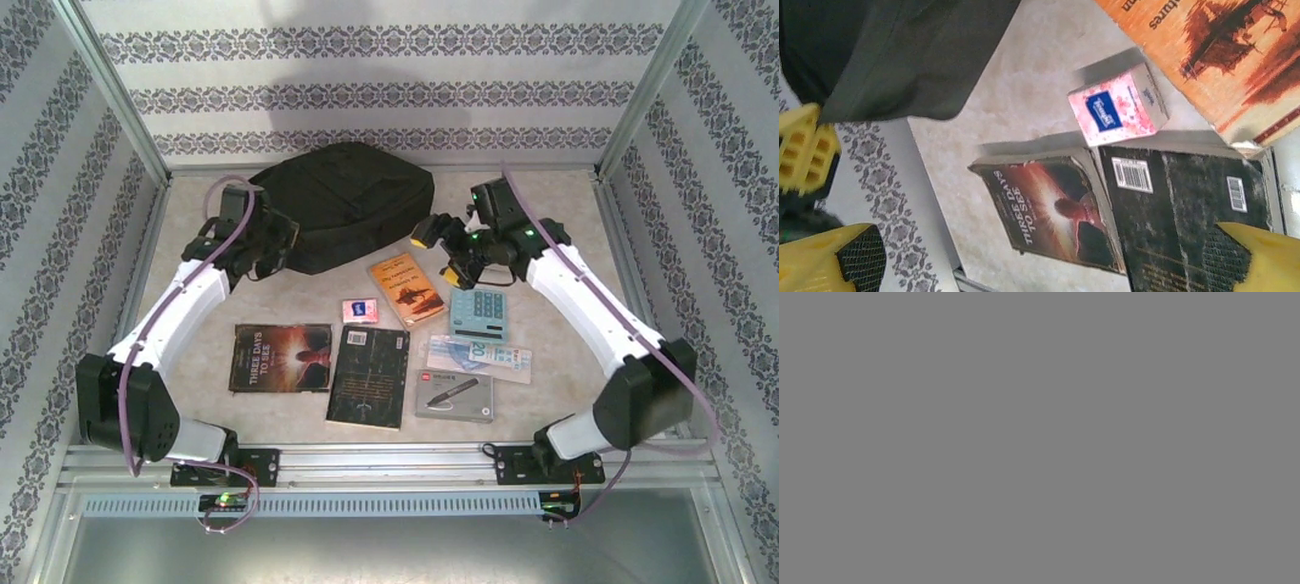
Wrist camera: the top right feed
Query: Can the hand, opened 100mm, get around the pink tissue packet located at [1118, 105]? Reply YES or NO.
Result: YES.
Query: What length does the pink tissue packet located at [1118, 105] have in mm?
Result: 76
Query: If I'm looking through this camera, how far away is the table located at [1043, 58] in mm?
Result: 390
